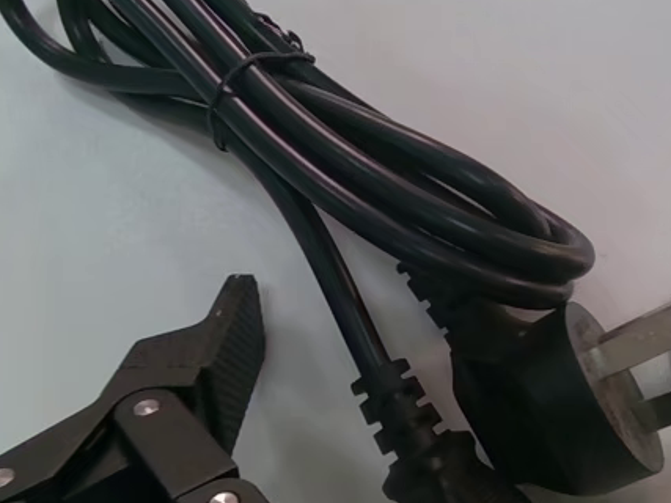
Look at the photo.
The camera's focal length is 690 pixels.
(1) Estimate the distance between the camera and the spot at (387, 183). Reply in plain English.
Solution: The z-distance from the camera to the spot at (387, 183) is 12.9 centimetres.
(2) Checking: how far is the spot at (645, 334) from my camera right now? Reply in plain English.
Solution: The camera's distance to the spot at (645, 334) comes out to 12.5 centimetres.
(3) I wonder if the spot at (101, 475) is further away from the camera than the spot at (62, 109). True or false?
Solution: False.
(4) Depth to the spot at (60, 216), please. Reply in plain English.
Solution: The distance between the lens and the spot at (60, 216) is 19.4 centimetres.
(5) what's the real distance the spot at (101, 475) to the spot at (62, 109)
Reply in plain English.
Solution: A string stretched from the spot at (101, 475) to the spot at (62, 109) would measure 13.4 centimetres.
